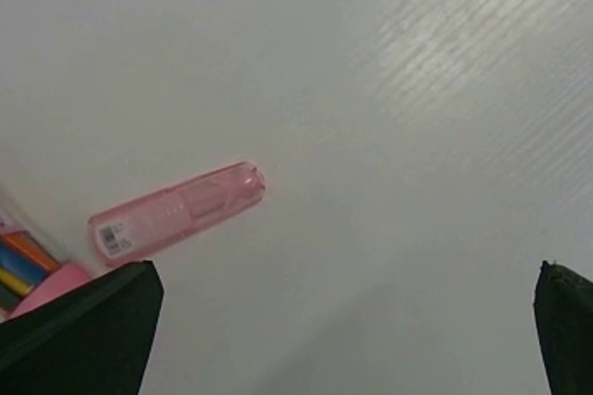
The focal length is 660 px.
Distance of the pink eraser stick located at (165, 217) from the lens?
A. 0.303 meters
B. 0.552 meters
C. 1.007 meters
A
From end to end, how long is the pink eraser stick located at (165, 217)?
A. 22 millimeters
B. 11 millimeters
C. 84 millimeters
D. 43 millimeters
C
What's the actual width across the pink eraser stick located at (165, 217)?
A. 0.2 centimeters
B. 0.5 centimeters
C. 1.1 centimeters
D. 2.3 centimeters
D
